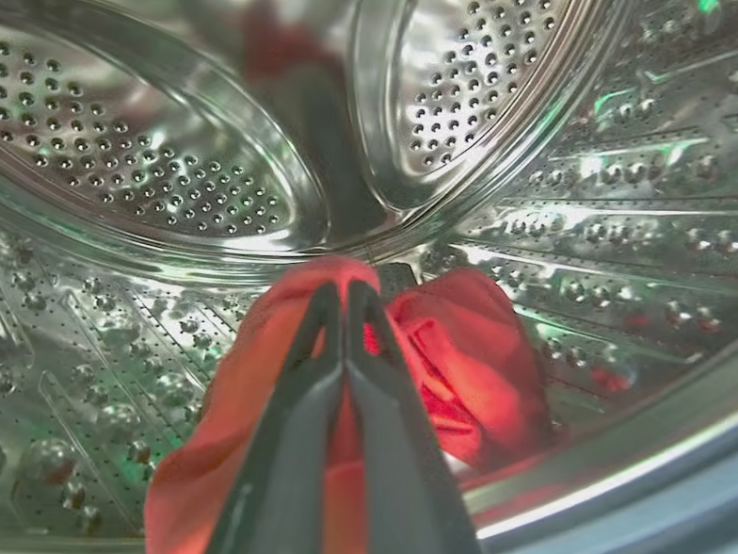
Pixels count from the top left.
> Which is the far one, point 499,27 or point 539,534? Reply in plain English.
Point 499,27 is deeper.
> Let me know how far beyond point 733,528 point 498,25 sits along the viewing direction. [m] Reply in plain English.
I'd say 0.168 meters.
> Camera-to-point 569,528 range in m? Reply in plain English.
0.195 meters.
